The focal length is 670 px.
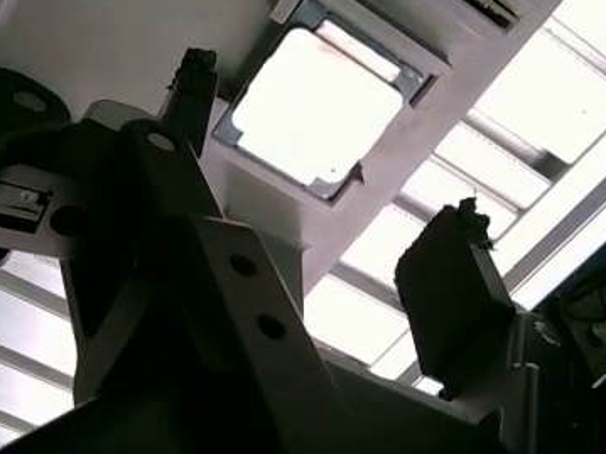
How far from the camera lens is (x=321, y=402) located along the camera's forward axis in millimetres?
73

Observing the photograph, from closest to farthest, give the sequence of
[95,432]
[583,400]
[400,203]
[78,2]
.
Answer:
[95,432] < [583,400] < [78,2] < [400,203]

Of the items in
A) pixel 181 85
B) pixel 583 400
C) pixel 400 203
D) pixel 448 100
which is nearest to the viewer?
pixel 583 400

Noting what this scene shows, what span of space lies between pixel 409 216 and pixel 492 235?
0.112ft

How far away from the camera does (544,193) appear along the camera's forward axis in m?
0.254

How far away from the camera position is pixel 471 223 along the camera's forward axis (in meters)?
0.147

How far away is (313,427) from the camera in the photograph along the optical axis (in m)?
0.069

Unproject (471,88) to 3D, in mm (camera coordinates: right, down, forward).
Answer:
(55, -46, 222)

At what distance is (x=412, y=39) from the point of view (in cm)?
20.3

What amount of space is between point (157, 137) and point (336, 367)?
0.051 meters

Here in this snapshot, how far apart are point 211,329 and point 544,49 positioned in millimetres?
183

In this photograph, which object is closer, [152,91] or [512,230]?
[152,91]

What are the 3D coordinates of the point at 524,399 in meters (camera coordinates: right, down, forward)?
(0.030, 0.024, 0.094)

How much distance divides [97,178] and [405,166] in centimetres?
15.0

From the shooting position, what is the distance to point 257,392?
0.230ft

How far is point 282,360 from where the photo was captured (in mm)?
75

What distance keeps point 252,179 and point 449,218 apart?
104 millimetres

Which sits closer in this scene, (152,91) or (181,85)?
(181,85)

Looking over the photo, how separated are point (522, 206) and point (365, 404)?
0.191m

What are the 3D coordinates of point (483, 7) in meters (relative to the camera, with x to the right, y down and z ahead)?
(0.050, -0.061, 0.187)

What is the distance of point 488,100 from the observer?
232 mm

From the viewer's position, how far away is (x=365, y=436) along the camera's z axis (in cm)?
7.2
